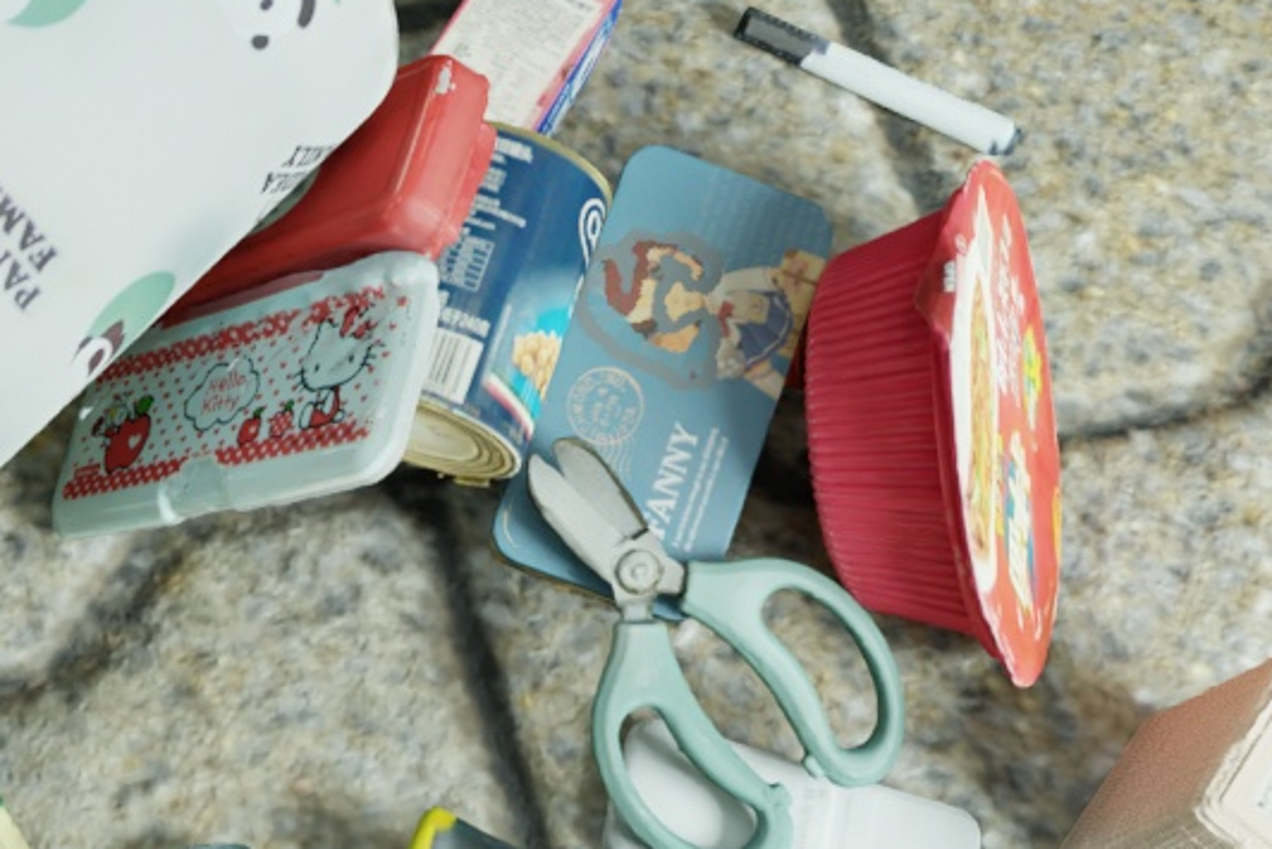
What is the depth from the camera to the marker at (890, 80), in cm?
95.0
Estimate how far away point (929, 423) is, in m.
0.777
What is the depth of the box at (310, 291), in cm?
77.6
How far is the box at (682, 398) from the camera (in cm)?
82.9
